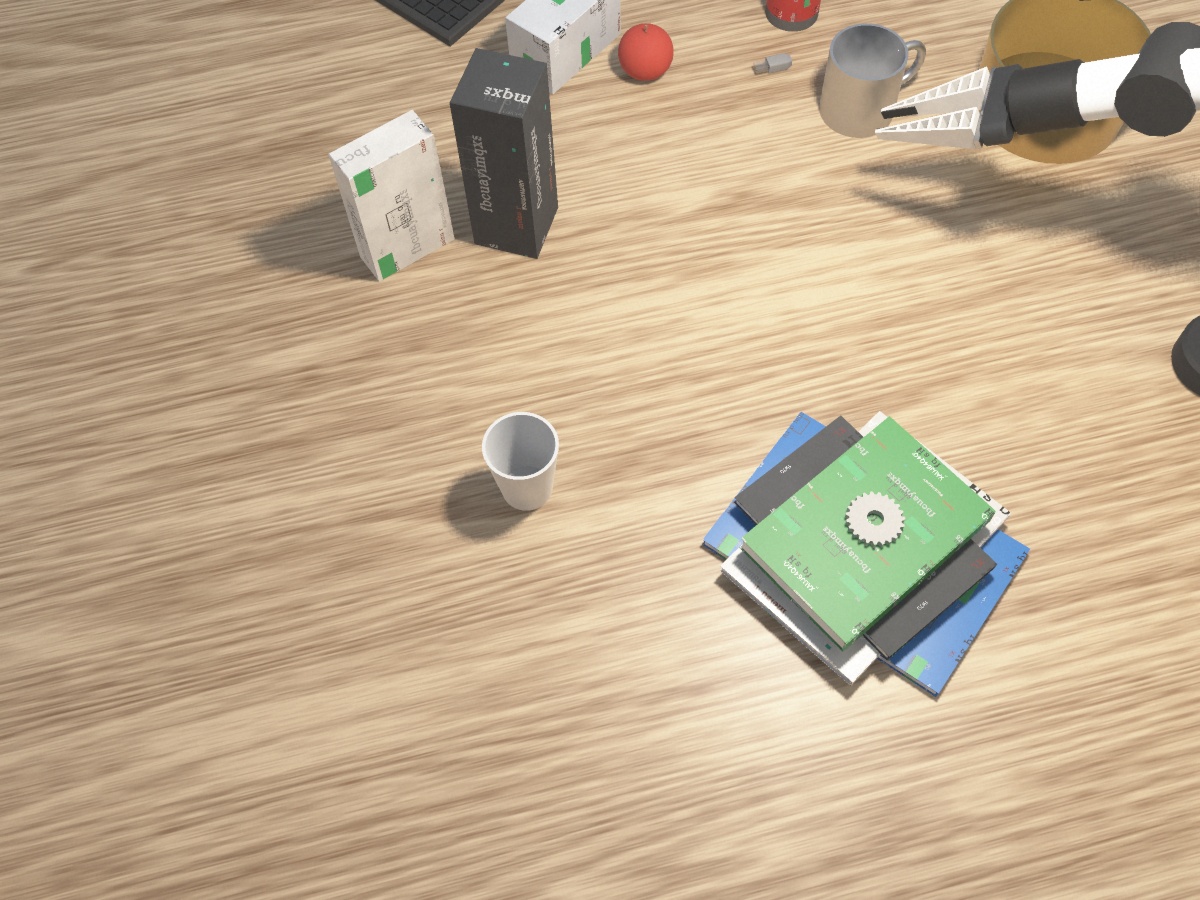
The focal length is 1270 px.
The distance separating the cup at (520, 456) and the mug at (859, 96) is roughly 0.539 m.
Checking the mug at (859, 96) against the spot at (1051, 847), the one with less depth is the spot at (1051, 847).
The distance of the spot at (478, 204) from the box at (506, 151) is about 0.098 m.
From the viewpoint of this photo, the cup at (520, 456) is 1.199 m away.
Relative to the camera, the box at (506, 151) sits at a depth of 1.194 m.
The 3D distance between the spot at (723, 494) and the spot at (1051, 847) comes to 0.413 m.
Between the spot at (701, 318) and the spot at (971, 634), the one lying at greater depth is the spot at (701, 318).
